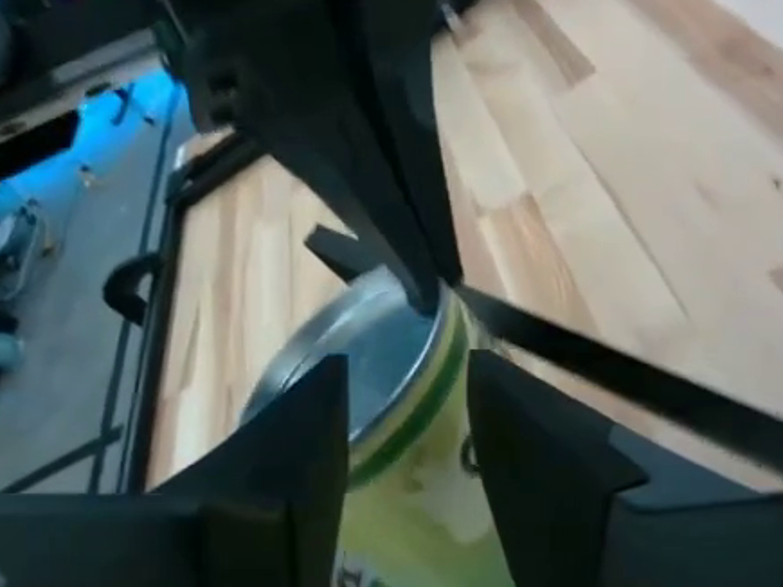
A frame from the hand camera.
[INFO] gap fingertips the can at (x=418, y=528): 39 mm
